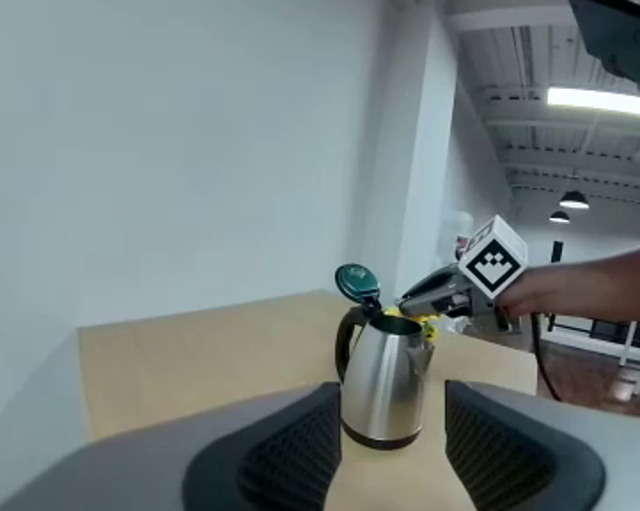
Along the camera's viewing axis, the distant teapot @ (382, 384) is 378 mm out.
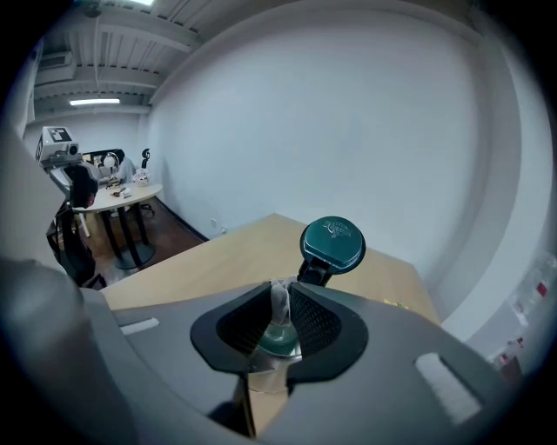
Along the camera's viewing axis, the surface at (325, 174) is 729 mm out.
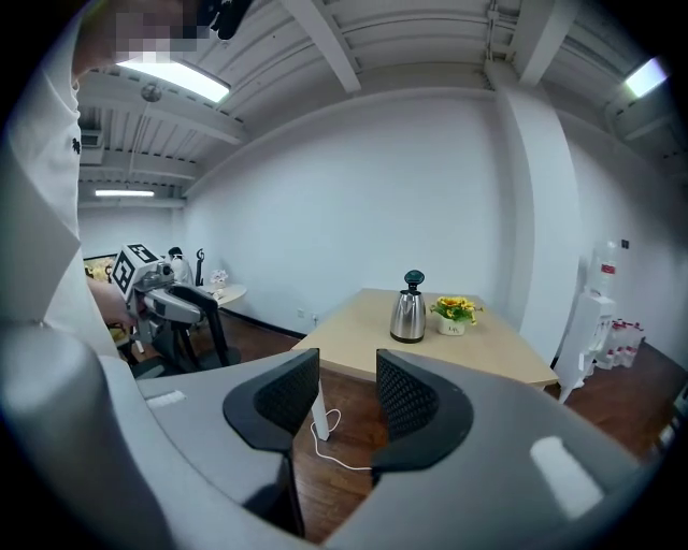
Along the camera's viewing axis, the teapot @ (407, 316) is 609 mm out.
